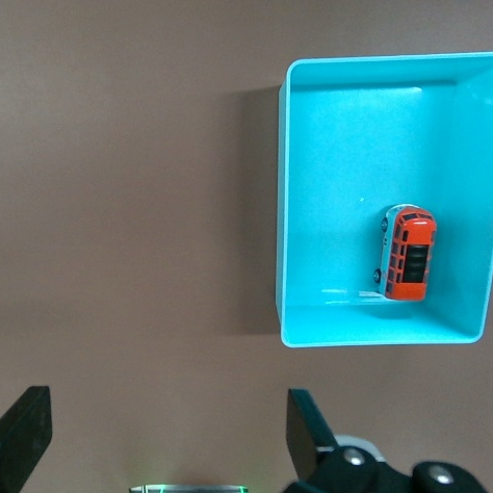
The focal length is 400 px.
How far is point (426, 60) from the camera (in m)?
0.409
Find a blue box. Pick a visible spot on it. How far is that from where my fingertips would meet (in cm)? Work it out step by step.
Where the fingertips would meet: at (172, 397), depth: about 16.4 cm
Blue box: at (380, 132), depth: about 51.4 cm
Ahead = object depth - fingertip depth = 51.4 - 16.4 = 35.0 cm
Right of the fingertips: about 24.4 cm
Down from the fingertips: about -21.3 cm
Straight-line distance = sqrt(ahead^2 + right^2 + down^2) = sqrt(35.0^2 + 24.4^2 + (-21.3)^2) = 47.7 cm
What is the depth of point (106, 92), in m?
0.508
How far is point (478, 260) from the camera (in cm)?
47.6
